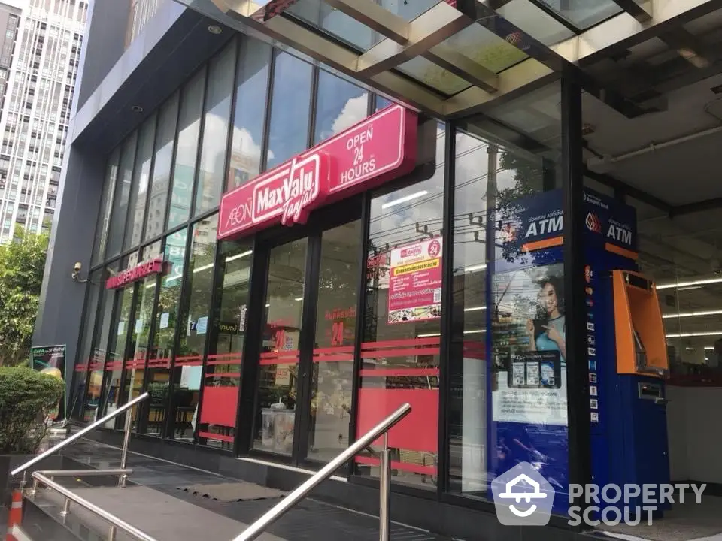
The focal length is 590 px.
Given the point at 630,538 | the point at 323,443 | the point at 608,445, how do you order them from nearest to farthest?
the point at 630,538 < the point at 608,445 < the point at 323,443

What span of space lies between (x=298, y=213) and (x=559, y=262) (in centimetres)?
312

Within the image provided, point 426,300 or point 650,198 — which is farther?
point 650,198

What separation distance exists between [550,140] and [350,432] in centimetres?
304

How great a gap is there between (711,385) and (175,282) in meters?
7.38

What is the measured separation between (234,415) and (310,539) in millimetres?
3293

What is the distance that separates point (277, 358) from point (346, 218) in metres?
1.83

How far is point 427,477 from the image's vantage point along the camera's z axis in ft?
14.7

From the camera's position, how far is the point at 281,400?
658 cm

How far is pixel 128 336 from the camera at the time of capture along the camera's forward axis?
34.5ft

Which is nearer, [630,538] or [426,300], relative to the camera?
[630,538]

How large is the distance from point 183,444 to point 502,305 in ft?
17.7

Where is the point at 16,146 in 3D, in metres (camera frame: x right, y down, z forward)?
(-46.27, -16.64, 78.88)

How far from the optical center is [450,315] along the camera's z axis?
4.58m

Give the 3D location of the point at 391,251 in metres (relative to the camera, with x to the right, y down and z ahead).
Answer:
(0.28, -0.18, 5.38)

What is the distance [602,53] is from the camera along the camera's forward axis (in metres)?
3.73

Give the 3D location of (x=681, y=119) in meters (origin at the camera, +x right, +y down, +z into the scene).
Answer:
(2.64, -1.25, 4.84)

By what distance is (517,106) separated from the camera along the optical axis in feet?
14.4

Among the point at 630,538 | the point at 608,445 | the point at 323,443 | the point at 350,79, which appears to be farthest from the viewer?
the point at 323,443

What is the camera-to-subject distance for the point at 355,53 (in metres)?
4.07

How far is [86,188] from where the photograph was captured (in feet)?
46.0

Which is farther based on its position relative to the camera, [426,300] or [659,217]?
[659,217]

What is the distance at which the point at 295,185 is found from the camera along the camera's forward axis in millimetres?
6430
